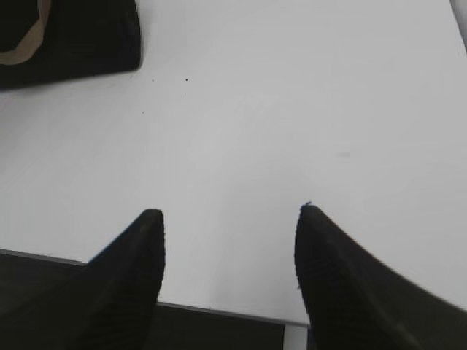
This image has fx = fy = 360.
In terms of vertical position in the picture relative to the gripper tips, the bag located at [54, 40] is further up.
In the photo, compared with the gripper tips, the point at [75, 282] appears lower.
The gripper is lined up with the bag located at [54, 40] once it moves 18.4 centimeters to the left and 3.1 centimeters up.
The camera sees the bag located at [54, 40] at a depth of 38.8 centimeters.
